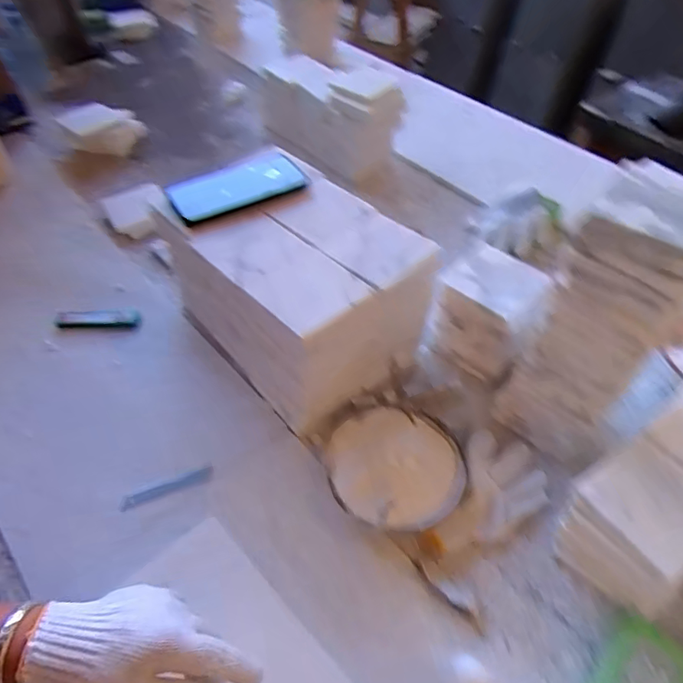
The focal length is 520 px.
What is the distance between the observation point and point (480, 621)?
1.613 ft

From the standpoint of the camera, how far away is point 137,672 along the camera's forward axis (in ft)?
1.17

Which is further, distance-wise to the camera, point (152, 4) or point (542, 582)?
point (152, 4)

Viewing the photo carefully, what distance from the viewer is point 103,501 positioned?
579 millimetres

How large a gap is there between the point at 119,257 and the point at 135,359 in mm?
238

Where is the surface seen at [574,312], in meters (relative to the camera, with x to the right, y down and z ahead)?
(0.237, -0.030, 0.525)

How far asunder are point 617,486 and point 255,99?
3.328ft

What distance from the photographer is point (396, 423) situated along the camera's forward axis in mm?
599

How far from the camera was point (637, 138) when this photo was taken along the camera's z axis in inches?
51.04

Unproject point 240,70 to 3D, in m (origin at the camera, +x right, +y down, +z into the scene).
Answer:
(-0.254, -0.680, 1.294)

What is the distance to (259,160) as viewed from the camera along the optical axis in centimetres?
68.8

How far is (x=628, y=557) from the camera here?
1.531ft

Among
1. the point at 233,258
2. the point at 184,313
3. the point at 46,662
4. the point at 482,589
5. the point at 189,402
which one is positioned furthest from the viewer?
the point at 184,313

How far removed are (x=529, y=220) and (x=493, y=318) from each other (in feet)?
0.88

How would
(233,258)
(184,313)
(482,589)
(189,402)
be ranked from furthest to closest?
(184,313) > (189,402) > (233,258) > (482,589)

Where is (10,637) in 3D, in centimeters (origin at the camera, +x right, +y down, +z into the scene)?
(-22.3, 19.9, 34.7)

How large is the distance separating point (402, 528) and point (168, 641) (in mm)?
253

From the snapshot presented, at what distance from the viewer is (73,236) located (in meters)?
0.88

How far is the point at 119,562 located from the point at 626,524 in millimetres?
500

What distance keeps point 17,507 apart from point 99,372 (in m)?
0.19

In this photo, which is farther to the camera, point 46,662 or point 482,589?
point 482,589

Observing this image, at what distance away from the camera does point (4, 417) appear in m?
0.65

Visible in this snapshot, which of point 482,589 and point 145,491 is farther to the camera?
point 145,491
